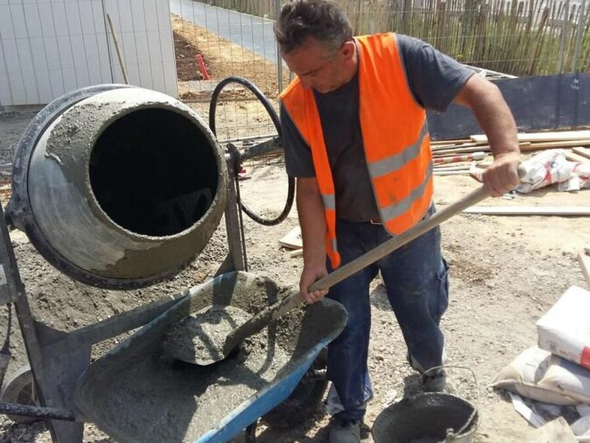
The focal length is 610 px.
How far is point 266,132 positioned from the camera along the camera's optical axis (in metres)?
8.03

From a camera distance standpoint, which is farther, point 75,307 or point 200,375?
point 75,307

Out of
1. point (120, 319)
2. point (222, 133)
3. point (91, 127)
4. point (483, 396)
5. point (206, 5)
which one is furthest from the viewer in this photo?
point (206, 5)

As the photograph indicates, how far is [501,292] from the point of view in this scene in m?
3.97

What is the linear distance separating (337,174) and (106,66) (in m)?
7.61

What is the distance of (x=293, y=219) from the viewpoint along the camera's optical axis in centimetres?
509

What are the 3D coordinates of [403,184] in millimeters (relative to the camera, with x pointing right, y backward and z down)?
(418, -2347, -141)

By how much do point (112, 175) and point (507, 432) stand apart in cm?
212

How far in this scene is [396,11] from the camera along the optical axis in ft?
29.8

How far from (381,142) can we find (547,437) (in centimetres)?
145

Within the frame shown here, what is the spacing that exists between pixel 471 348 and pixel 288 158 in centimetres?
172

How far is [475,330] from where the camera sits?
3.57 m

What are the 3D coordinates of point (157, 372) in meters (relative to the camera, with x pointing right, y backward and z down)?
(-0.58, -2.55, 0.64)

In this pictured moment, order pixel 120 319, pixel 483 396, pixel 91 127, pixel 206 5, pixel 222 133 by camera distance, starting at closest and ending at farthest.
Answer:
pixel 91 127 → pixel 120 319 → pixel 483 396 → pixel 222 133 → pixel 206 5

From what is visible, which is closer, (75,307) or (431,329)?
(431,329)

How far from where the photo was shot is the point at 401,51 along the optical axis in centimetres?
225

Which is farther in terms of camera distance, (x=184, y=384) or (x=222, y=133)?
(x=222, y=133)

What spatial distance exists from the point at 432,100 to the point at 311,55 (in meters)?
0.49

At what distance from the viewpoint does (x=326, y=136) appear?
234cm

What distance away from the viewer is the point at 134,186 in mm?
2709

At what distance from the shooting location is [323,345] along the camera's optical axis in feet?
7.60

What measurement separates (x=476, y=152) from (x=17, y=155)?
18.2 feet

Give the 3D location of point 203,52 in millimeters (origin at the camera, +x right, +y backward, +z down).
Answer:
(-2187, -14397, -4003)
